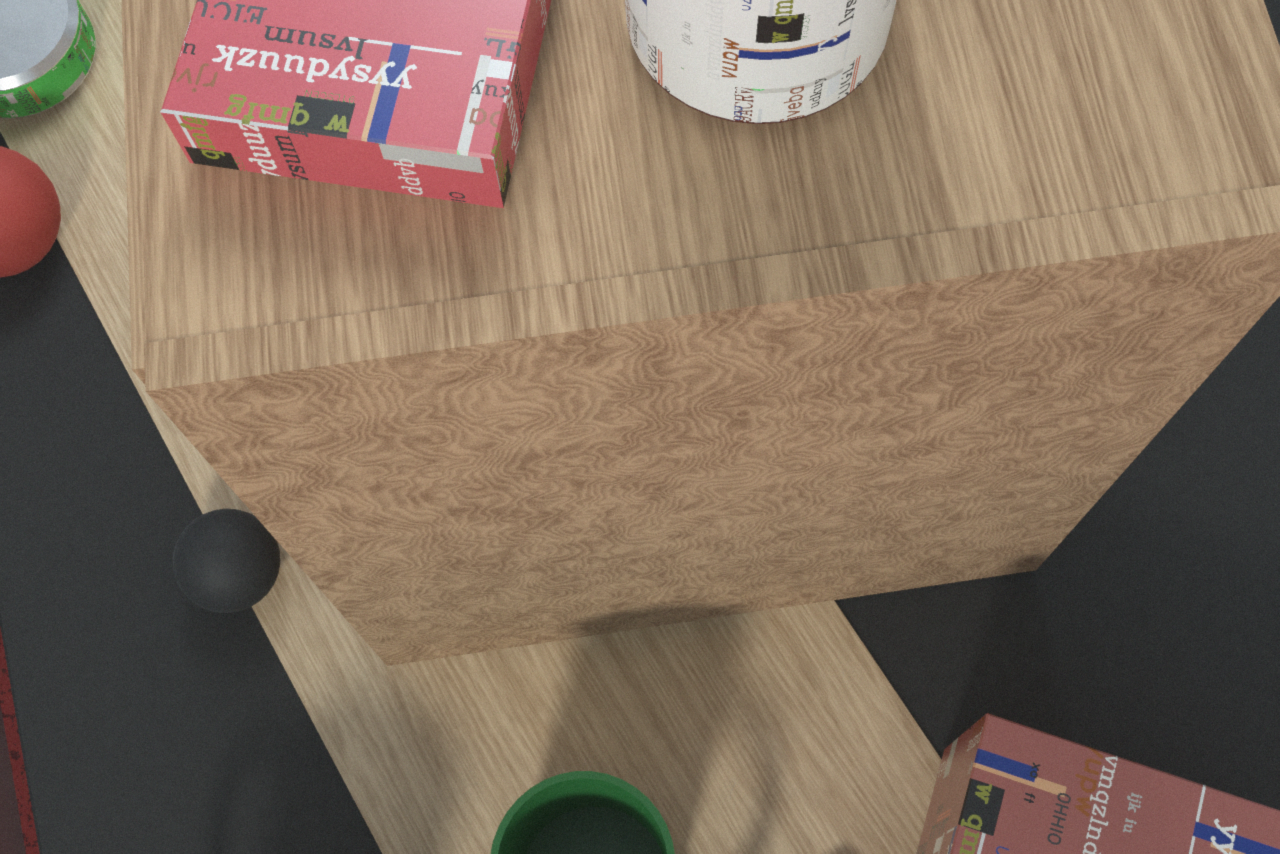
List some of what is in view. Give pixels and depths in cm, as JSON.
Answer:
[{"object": "ball", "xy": [226, 560], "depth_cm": 68.8}]

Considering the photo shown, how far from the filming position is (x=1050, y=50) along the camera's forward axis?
1.369 feet

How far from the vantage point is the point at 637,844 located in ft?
2.240

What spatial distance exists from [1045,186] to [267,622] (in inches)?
18.23

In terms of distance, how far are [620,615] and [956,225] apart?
0.337m

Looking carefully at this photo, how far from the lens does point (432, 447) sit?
17.85 inches

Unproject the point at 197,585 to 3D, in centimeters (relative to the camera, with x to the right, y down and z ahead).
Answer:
(-20.4, 7.3, 69.0)

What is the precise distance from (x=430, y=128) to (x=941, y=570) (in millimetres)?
400

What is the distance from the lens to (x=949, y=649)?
2.354ft

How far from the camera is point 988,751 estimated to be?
599mm

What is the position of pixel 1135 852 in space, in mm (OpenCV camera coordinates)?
(194, 166, 585)

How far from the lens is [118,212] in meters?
0.806

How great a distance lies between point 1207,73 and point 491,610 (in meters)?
0.368

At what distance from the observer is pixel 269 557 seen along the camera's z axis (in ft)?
2.303

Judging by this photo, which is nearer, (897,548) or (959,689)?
(897,548)

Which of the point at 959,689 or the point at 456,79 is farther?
the point at 959,689

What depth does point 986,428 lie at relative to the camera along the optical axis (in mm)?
514

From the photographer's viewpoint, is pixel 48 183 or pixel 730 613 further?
pixel 48 183
